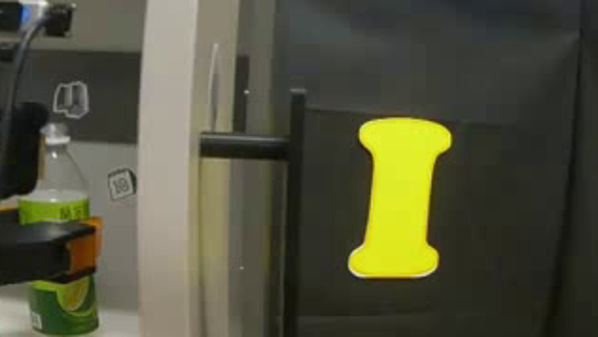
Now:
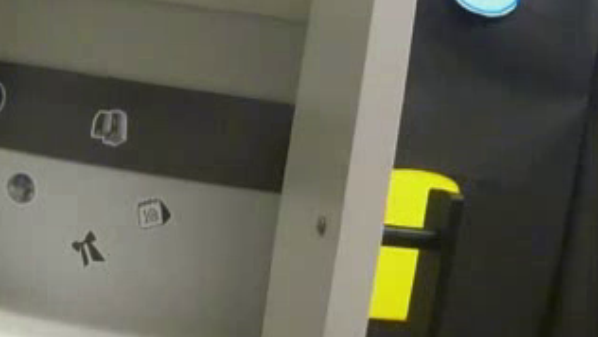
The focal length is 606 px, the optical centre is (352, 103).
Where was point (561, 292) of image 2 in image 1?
[571, 234]
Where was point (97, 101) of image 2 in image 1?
[57, 76]
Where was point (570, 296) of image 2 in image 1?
[582, 237]
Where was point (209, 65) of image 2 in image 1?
hidden
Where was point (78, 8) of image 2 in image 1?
out of view
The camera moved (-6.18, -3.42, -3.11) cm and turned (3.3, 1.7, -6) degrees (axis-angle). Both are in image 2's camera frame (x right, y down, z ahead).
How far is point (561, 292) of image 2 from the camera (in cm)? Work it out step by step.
In image 1: (571, 234)
Lens distortion: too large to triangulate
Depth ≈ 110.7 cm
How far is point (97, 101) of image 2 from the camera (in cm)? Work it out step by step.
In image 1: (57, 76)
Lens distortion: too large to triangulate
Depth ≈ 71.0 cm
